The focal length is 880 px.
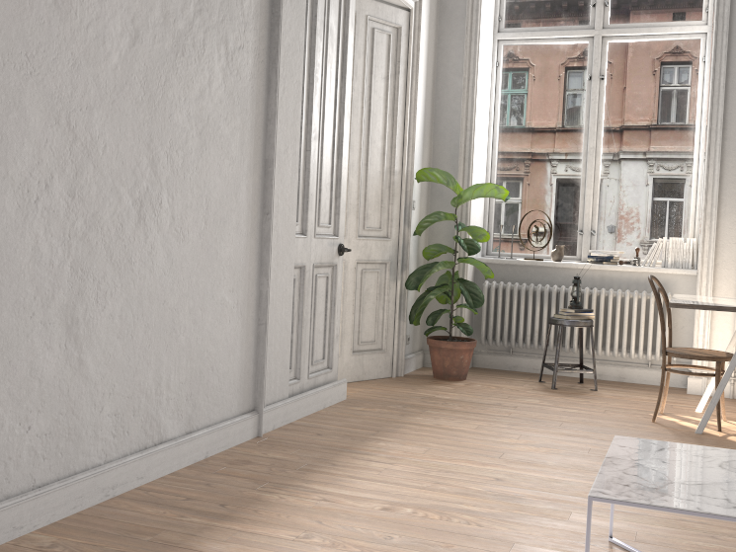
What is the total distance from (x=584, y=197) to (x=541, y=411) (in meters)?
2.40

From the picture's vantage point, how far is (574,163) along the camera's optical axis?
24.4 ft

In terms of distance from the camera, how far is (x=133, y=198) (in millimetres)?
3534

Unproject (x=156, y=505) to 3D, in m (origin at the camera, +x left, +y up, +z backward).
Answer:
(0.82, -0.89, -3.42)

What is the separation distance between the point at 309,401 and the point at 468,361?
1911mm

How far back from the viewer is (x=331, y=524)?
3288mm

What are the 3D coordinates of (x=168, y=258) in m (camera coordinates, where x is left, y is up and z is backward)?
(0.86, 0.08, -3.79)

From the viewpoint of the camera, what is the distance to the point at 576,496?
3.82m

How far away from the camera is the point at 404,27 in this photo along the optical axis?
661cm

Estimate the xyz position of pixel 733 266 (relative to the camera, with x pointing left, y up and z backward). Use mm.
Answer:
(-2732, 74, -6555)

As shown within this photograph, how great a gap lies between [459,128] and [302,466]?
3960mm

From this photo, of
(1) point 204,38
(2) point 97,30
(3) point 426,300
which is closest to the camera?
(2) point 97,30

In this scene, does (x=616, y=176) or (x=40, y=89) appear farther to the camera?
(x=616, y=176)

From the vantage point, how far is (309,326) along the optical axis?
5285mm

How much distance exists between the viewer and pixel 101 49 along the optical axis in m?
3.29

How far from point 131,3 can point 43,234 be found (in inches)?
40.3

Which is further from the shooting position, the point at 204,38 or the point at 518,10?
the point at 518,10

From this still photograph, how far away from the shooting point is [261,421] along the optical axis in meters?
4.62

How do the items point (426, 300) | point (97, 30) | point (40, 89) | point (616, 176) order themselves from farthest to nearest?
point (616, 176), point (426, 300), point (97, 30), point (40, 89)

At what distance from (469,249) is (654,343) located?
1.75 m

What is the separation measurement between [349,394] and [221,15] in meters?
2.82

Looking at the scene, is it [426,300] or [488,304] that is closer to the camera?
[426,300]

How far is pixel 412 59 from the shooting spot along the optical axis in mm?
6707
